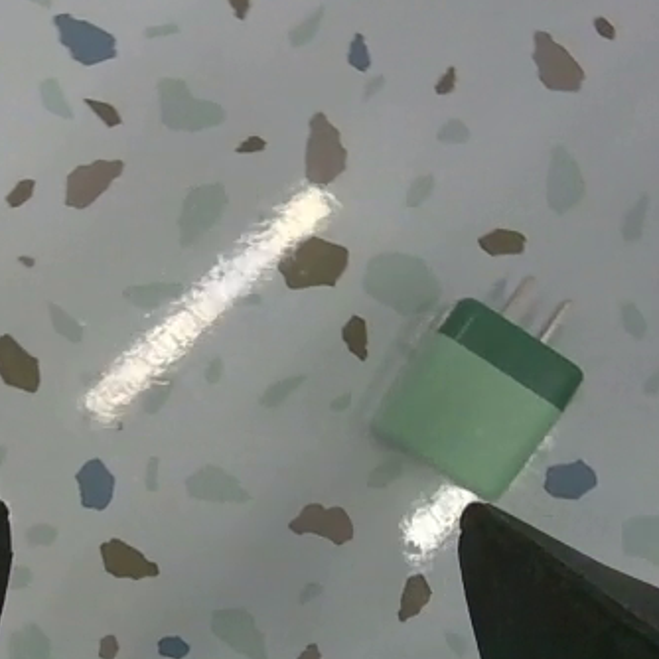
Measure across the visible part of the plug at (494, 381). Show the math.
Actual span ≈ 4.2 cm
Edge pixels: (424, 337), (554, 420)
Span in pixels = √((554 - 424)² + (420 - 337)²) = 154 px
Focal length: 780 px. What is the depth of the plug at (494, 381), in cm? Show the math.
Distance from the camera = focal length · actual span / span in pixels = 780 · 4.2 / 154 = 21.3 cm
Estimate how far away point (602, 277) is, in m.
0.234
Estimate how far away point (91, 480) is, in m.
0.244
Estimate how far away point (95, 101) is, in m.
0.240
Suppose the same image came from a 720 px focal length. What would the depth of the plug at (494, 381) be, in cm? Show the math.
Distance from the camera = focal length · actual span / span in pixels = 720 · 4.2 / 154 = 19.6 cm
